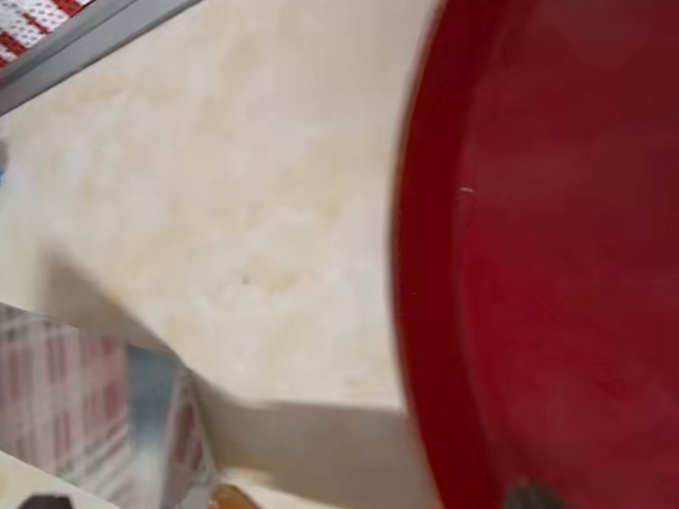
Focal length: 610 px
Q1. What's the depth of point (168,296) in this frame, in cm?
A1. About 28.9 cm.

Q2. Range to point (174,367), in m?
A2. About 0.277 m.

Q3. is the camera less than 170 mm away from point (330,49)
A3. No.

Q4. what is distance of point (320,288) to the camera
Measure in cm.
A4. About 23.5 cm.

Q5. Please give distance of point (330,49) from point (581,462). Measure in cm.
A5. About 15.8 cm.

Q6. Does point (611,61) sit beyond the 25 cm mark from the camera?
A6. No.

